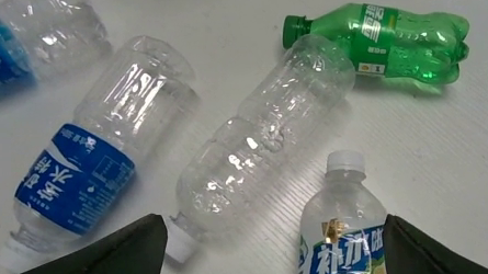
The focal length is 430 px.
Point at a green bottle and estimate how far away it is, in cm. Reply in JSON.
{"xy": [407, 48], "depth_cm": 36.4}
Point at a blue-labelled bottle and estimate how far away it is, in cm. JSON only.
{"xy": [90, 160], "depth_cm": 31.8}
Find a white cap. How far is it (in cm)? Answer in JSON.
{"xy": [341, 160], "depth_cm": 33.5}
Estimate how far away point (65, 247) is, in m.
0.35
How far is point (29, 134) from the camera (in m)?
0.39
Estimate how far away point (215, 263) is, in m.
0.35
